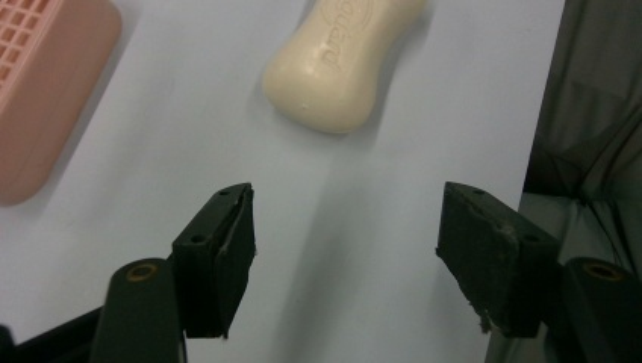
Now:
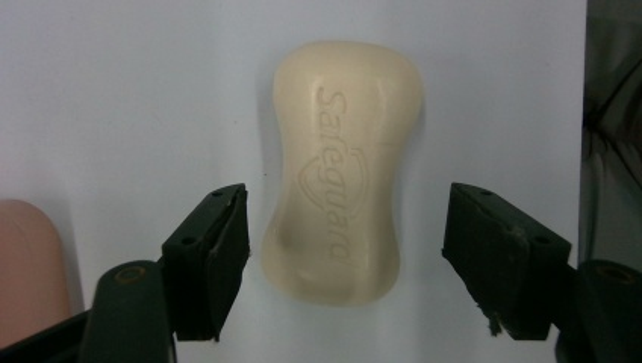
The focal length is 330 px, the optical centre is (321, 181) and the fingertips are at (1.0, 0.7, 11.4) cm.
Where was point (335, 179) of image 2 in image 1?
[347, 9]
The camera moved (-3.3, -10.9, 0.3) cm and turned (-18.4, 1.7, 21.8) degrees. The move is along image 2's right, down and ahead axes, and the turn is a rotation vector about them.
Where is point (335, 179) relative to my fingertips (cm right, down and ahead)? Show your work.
Same point in image 1: (347, 9)
Lens distortion: small
Corrected for the turn = (347, 9) rotated by (18.4, -1.7, -21.8) degrees = (236, -152)
Disparity in y = -152 - 179 = -331 px
Pixels from centre = -152 - 181 = -333 px
Depth = (focal length * move down - pixels from centre * move ahead) / disparity = (330 * (-10.9) - (-333) * 0.3) / (-331) = (-3597 - (-99.9)) / (-331) = -3497.1 / (-331) = 10.6 cm
Right of the camera = (x - centre x) * depth / focal length = (335 - 321) * 10.6 / 330 = 0.4 cm
Down from the camera = (y - centre y) * depth / focal length = (179 - 181) * 10.6 / 330 = -0.1 cm
From the fingertips = (right, down, depth) - fingertips = (0.4, -0.1, 10.6) - (1.0, 0.7, 11.4) = (-0.6, -0.8, -0.8) cm
Would closing now pinch that exact spot? yes
